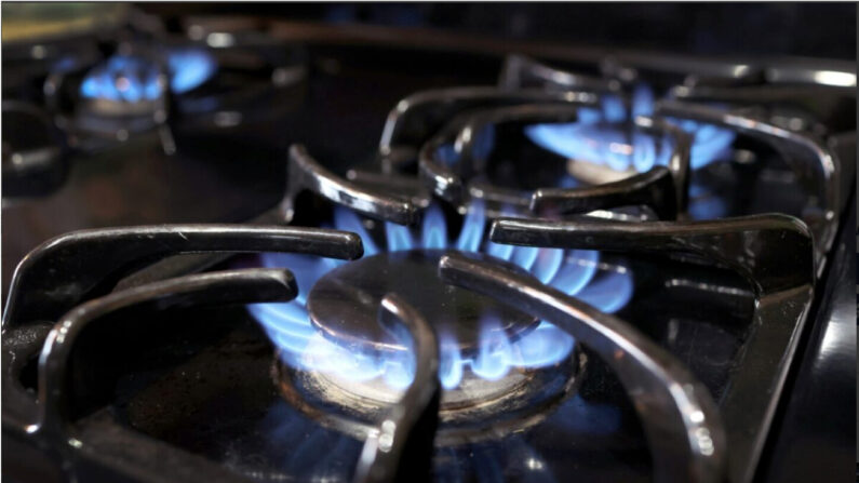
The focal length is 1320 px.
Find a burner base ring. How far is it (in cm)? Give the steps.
Pixel: (452, 416)
Edges: (290, 403), (577, 388)
Apparent span = sqrt((577 - 290)^2 + (403 - 388)^2) = 287 px
Real span ≈ 9.0 cm
Distance = focal length * real span / apparent span = 1320 * 9.0 / 287 = 41.4 cm
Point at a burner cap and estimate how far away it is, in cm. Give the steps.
Pixel: (419, 289)
Edges: (309, 295), (538, 321)
Apparent span = sqrt((538 - 309)^2 + (321 - 295)^2) = 230 px
Real span ≈ 7.5 cm
Distance = focal length * real span / apparent span = 1320 * 7.5 / 230 = 43.0 cm
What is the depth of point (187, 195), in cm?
57.4
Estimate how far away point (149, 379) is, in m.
0.428
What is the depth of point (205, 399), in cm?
41.9
